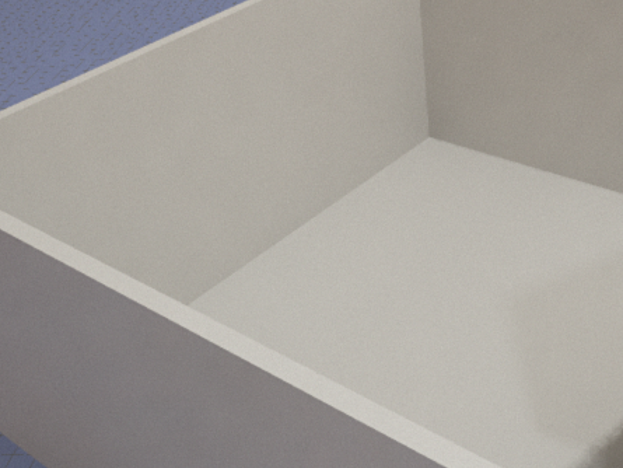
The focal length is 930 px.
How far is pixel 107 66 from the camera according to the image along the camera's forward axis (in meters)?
0.509

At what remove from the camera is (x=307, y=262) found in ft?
2.047

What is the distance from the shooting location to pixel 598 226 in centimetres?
61.3

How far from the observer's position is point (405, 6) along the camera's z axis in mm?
675

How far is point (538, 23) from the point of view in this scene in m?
0.622

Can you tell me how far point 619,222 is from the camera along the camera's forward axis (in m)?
0.614

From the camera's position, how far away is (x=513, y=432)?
0.472 metres
